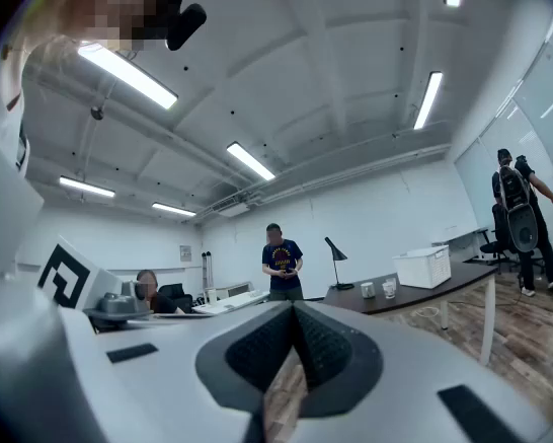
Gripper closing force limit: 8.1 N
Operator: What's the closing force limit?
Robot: 8.1 N
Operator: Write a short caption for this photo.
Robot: A wide-angle gripper view of a white-walled room with people and tables.
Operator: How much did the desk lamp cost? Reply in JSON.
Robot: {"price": null, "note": "can't tell from the photo"}
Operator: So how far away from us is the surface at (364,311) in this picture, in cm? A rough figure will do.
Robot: 66 centimeters.
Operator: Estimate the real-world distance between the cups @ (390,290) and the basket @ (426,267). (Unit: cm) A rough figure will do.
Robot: 26 centimeters.
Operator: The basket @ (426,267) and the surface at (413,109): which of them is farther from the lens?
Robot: The surface at (413,109).
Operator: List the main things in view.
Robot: People, tables, lamp, white bin, cups, chairs, ceiling lights, gripper
